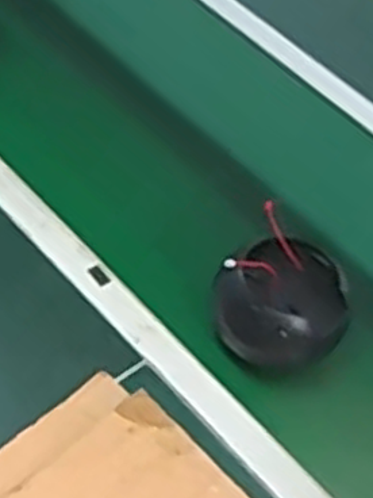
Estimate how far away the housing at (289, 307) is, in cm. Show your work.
Edge pixels: (272, 236), (272, 376)
Actual size ≈ 13.4 cm
Size in the image = 376 − 236 = 140 px
Focal length ≈ 900 px
Distance from the camera = focal length × actual size ÷ size in the image = 900 × 13.4 ÷ 140 = 86.1 cm
